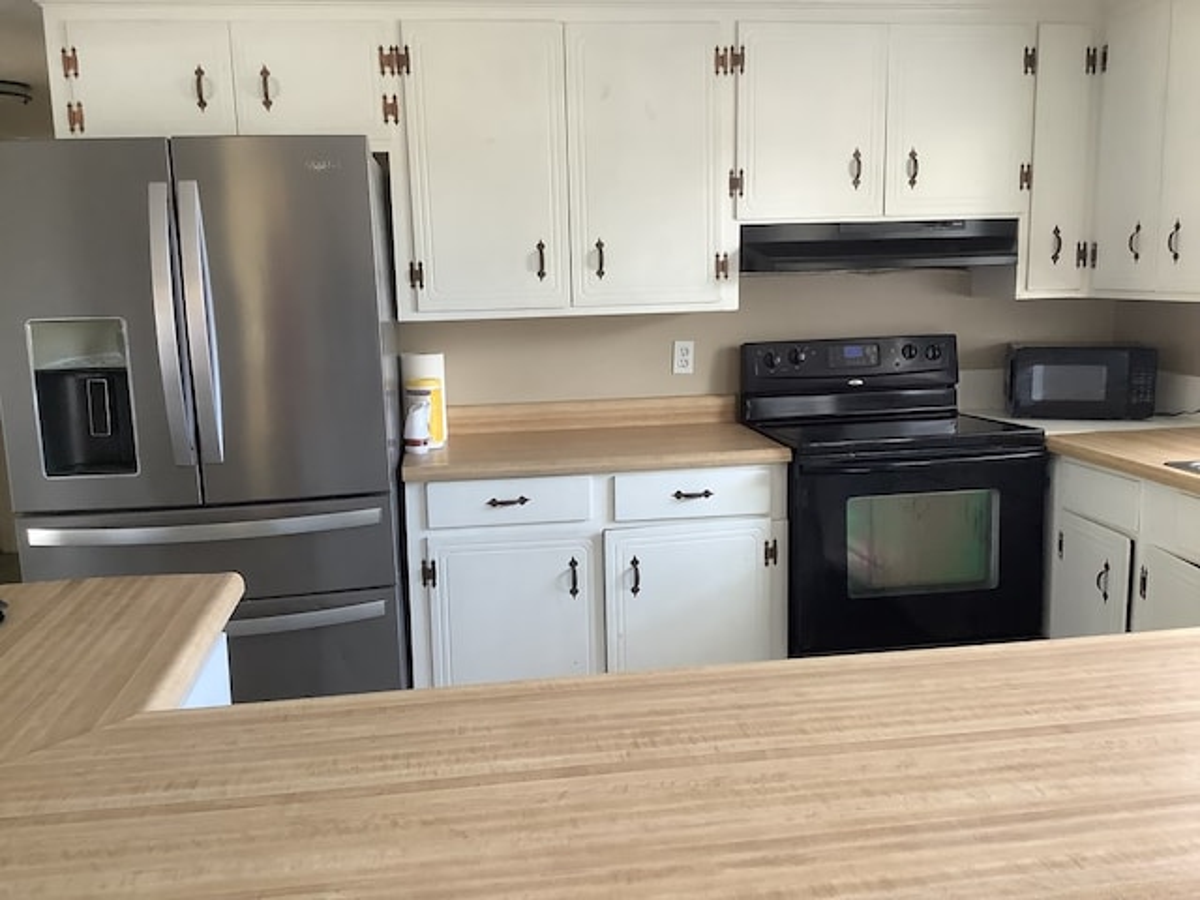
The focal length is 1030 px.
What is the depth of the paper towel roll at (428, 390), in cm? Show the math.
Opposite edges: (421, 353), (427, 449)
True size ~ 29.5 cm
Size in the image = sqrt((427 - 421)**2 + (449 - 353)**2) = 96 px
Distance = focal length * true size / size in the image = 1030 * 29.5 / 96 = 316.5 cm
